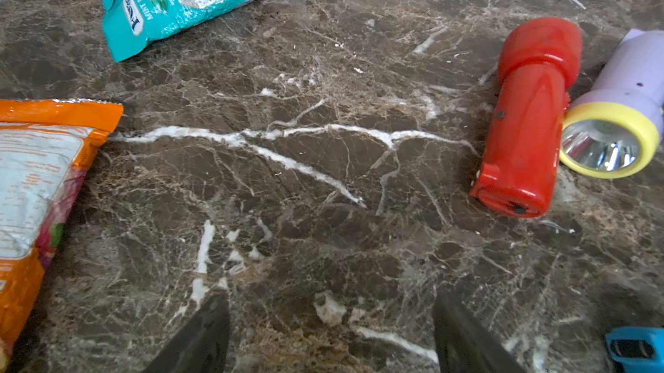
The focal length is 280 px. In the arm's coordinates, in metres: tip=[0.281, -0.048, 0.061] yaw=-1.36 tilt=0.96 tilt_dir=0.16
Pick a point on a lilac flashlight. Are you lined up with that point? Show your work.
Lilac flashlight: at (615, 117)
Spot straight below the gripper: (323, 311)
Gap right in the image ≈ 0.155 m
Gap up in the image ≈ 0.085 m
Image right, in the arm's axes = (cos(yaw), sin(yaw)) = (cos(-1.36), sin(-1.36)) = (0.209, -0.978)
Image up, in the arm's axes = (-sin(yaw), cos(yaw)) = (0.978, 0.209)
Move = gap right * image right + gap up * image up = 0.155 * (0.209, -0.978) + 0.085 * (0.978, 0.209) = (0.116, -0.134) m
New position = tip + move = (0.281, -0.048) + (0.116, -0.134) = (0.397, -0.182) m
Distance to move = sqrt(0.116^2 + (-0.134)^2) = 0.177 m
Lined up (within 0.02 m)? 0.177 >= 0.02, so no
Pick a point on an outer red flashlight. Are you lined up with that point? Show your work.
Outer red flashlight: at (540, 57)
Spot straight below the gripper: (323, 311)
Gap right in the image ≈ 0.132 m
Gap up in the image ≈ 0.129 m
Image right, in the arm's axes = (cos(yaw), sin(yaw)) = (cos(-1.36), sin(-1.36)) = (0.209, -0.978)
Image up, in the arm's axes = (-sin(yaw), cos(yaw)) = (0.978, 0.209)
Move = gap right * image right + gap up * image up = 0.132 * (0.209, -0.978) + 0.129 * (0.978, 0.209) = (0.154, -0.102) m
New position = tip + move = (0.281, -0.048) + (0.154, -0.102) = (0.435, -0.150) m
Distance to move = sqrt(0.154^2 + (-0.102)^2) = 0.185 m
Lined up (within 0.02 m)? 0.185 >= 0.02, so no
